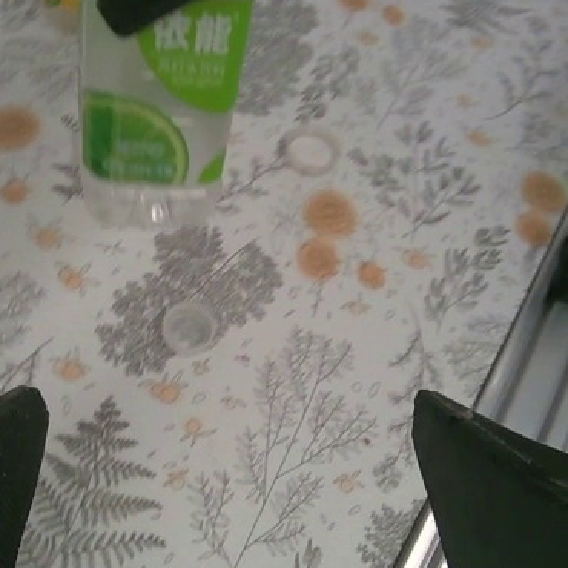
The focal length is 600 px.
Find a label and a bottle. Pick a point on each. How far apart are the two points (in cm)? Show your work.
Label: at (194, 46), depth ≈ 19.7 cm
Bottle: at (160, 86), depth ≈ 20.5 cm
Gap across the image ≈ 1.5 cm
Depth gap = 20.5 - 19.7 = 0.8 cm
Distance = sqrt(gap across the image^2 + depth gap^2) = sqrt(1.5^2 + 0.8^2) = 1.7 cm
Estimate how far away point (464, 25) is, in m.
0.545
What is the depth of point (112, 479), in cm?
33.8
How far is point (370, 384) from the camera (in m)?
0.383
